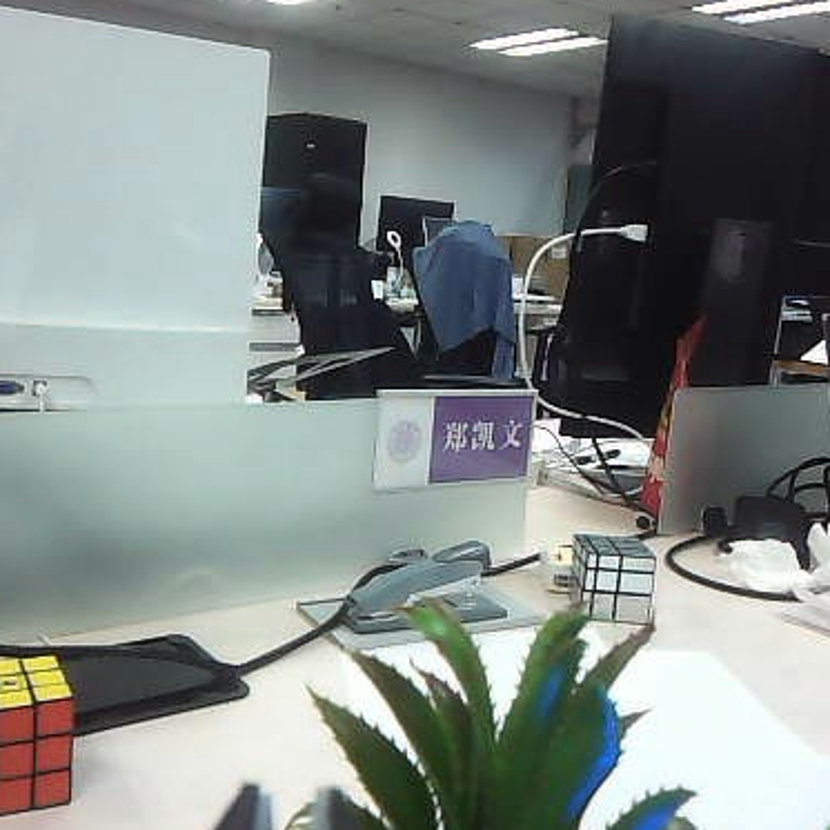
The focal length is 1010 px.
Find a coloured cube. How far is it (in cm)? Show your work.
Location: (12, 706)
Edge pixels: (8, 658), (15, 810)
Apparent size = √((15 - 8)² + (810 - 658)²) = 152 px
Physical size ≈ 7.6 cm
Distance = focal length · physical size / apparent size = 1010 · 7.6 / 152 = 50.5 cm
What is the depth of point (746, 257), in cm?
126.2
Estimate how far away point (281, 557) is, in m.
0.828
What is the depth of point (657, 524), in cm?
111.6
